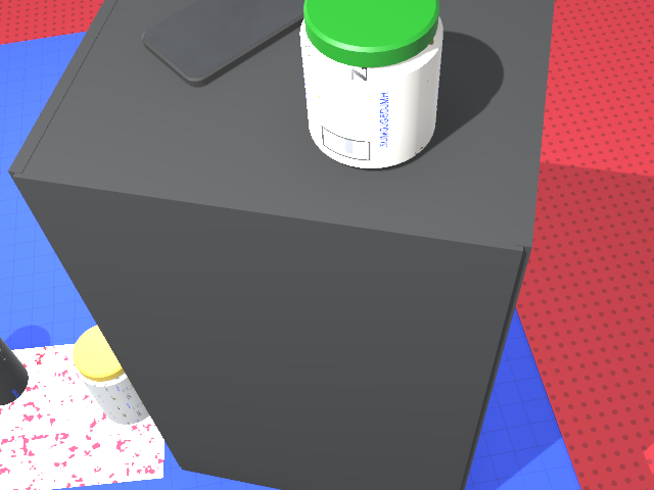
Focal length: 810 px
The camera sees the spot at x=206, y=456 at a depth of 93.8 centimetres.
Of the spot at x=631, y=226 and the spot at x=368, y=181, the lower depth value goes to the spot at x=368, y=181.
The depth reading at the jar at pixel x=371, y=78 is 45.3 centimetres.
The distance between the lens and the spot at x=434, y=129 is 54.0 centimetres.
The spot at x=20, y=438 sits 103.6 centimetres from the camera.
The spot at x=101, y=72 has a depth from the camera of 58.8 centimetres.
